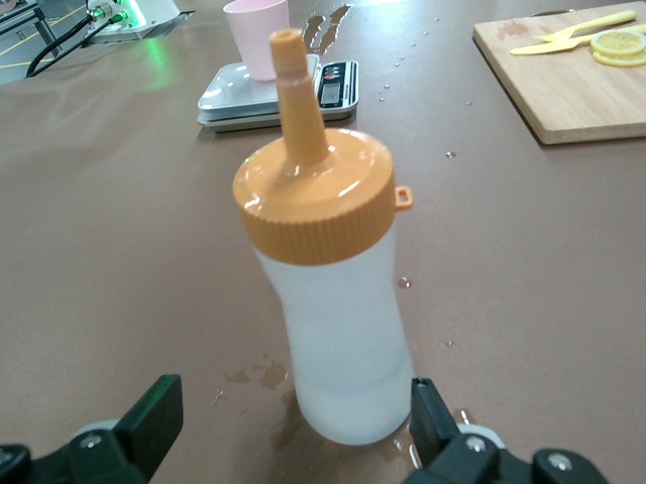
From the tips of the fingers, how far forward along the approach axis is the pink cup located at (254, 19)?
30.7 centimeters.
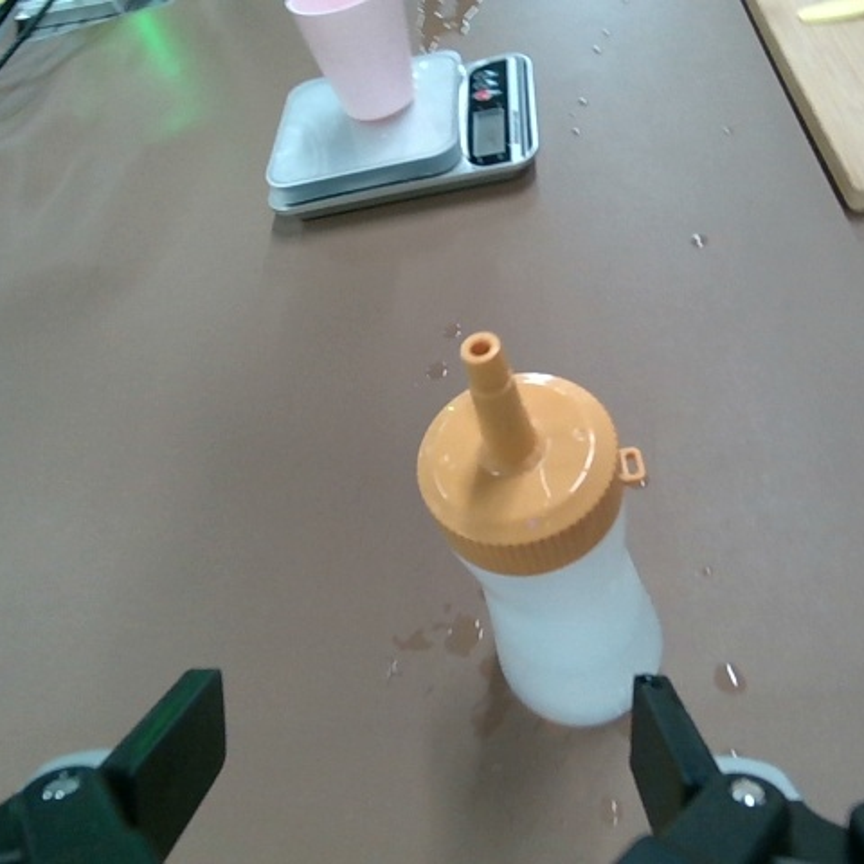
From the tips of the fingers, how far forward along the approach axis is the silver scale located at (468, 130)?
37.5 centimeters.
